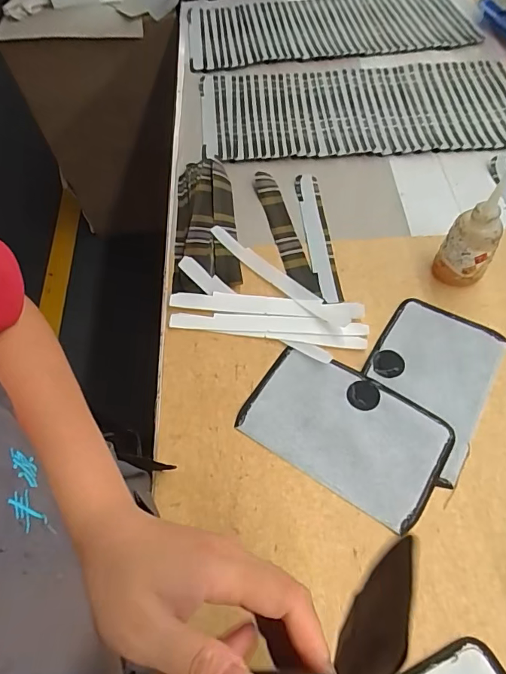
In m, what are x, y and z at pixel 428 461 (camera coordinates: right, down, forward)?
(0.192, 0.137, 0.493)

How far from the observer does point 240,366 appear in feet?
1.856

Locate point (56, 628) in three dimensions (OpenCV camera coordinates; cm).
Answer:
(-7.9, 11.8, 18.1)

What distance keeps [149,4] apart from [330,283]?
890mm

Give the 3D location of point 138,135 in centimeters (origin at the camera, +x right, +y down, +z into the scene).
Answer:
(-33.1, -58.7, 130.1)

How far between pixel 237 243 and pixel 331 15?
0.654m

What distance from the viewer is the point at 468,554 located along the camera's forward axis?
449mm

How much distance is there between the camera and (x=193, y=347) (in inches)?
22.91

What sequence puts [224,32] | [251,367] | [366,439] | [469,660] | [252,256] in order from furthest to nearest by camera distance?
[224,32]
[252,256]
[251,367]
[366,439]
[469,660]

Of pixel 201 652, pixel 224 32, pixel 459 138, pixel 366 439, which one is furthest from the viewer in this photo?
pixel 224 32

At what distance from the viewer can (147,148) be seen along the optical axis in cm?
132.9

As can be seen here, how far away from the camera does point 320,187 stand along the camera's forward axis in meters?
0.721

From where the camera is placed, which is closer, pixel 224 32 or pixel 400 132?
pixel 400 132

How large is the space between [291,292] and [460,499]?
31.9 cm

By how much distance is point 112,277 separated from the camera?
1682mm

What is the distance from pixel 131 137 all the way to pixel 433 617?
134.1 centimetres

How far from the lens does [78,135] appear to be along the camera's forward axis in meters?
1.333

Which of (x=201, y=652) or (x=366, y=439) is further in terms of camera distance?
(x=366, y=439)

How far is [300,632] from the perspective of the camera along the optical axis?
0.195m

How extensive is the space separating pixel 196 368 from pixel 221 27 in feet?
2.845

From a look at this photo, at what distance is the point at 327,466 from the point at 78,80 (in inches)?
49.33

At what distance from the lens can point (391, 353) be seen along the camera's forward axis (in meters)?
0.560

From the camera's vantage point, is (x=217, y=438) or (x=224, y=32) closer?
(x=217, y=438)
